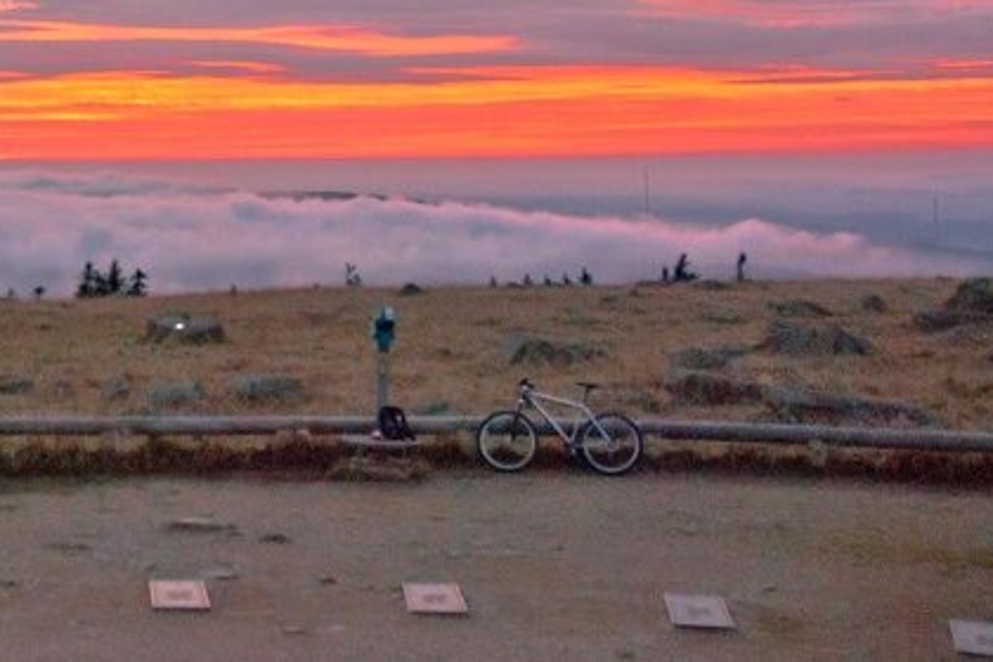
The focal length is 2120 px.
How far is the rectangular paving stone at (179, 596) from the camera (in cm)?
1367.2
